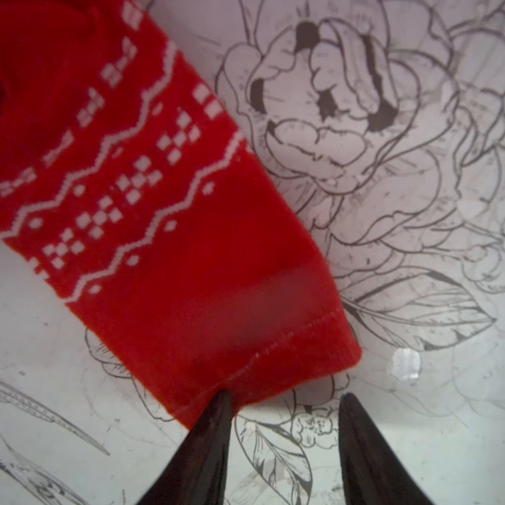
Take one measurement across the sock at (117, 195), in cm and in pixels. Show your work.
True size ≈ 7.8 cm
Endpoints: (37, 275), (216, 98)
Size in pixels = √((216 − 37)² + (275 − 98)²) = 252 px
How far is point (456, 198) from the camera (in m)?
0.083
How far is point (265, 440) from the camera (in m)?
0.110
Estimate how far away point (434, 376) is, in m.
0.097
